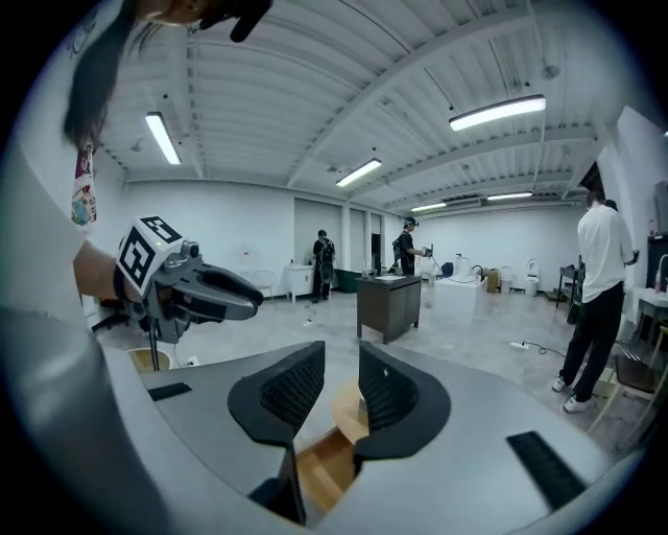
Q1. If you measured straight from the spot at pixel column 233, row 345 to the spot at pixel column 454, row 181 with a ruler, what would you get?
A1. 5.40 m

Q2. If you measured straight from the spot at pixel column 476, row 358 to the spot at pixel column 246, row 236 with a ruler, what would you get?
A2. 4.33 m

Q3. If you measured straight from the spot at pixel column 356, row 230 to the spot at pixel column 466, row 257 with a ruler, what would you get?
A3. 3.75 m

Q4. For this image, determine the depth of the spot at pixel column 246, row 236.
A4. 3.16 m

Q5. 2 m: is the spot at pixel column 466, row 257 farther than that from the camera?
A5. yes

